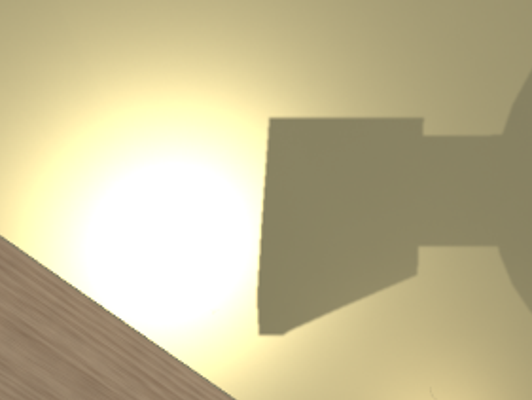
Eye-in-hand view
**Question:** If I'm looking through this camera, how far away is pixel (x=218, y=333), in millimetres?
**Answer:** 159 mm, roughly.

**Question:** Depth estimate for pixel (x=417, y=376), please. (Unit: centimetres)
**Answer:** Pixel (x=417, y=376) sits about 15.5 cm away.

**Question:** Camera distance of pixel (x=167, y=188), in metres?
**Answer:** Depth: 0.151 m.

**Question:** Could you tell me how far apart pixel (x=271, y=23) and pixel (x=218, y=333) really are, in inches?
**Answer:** Around 3.0 in, point to point.

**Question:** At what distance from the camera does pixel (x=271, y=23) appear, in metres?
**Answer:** I'd say 0.138 m.

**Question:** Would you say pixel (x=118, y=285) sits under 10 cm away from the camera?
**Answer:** No.

